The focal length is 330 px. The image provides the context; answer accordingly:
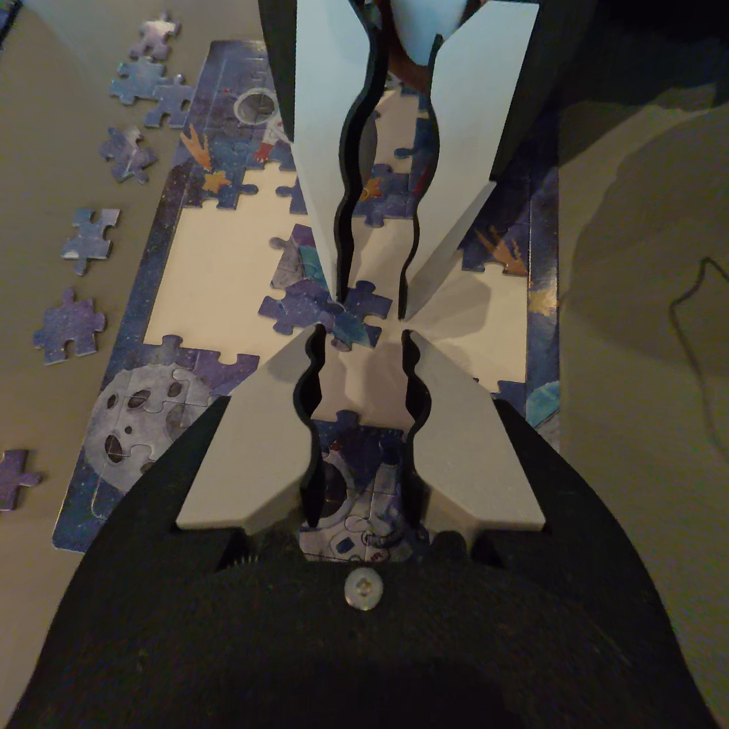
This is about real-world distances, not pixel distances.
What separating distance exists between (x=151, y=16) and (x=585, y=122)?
0.291m

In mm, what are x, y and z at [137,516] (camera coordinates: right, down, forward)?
(-44, 30, 64)

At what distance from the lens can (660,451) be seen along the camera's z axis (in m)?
0.134

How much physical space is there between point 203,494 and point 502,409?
7.6 cm

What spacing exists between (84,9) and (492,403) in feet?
1.241

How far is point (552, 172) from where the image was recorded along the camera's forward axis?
170 mm

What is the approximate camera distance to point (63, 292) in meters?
0.180

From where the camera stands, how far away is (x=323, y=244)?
0.443 ft

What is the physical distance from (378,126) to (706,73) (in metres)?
0.180

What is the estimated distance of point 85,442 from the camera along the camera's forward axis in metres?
0.158

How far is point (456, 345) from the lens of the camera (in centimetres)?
15.3

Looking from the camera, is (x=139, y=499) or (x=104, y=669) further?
(x=139, y=499)

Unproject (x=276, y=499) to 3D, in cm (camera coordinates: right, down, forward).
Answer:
(-1.8, 2.8, 6.7)

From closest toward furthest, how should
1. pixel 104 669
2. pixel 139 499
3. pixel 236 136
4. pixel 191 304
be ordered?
pixel 104 669 → pixel 139 499 → pixel 191 304 → pixel 236 136

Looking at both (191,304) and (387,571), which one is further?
(191,304)

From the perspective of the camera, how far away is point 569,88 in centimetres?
18.2

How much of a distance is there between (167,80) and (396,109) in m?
0.148

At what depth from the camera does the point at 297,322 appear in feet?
0.535

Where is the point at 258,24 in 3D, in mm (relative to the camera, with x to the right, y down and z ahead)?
(-69, -222, 217)

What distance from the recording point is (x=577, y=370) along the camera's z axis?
0.476 feet

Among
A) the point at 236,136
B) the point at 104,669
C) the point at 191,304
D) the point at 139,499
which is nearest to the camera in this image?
the point at 104,669

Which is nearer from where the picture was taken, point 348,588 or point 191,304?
point 348,588

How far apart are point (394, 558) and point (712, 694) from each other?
0.119m
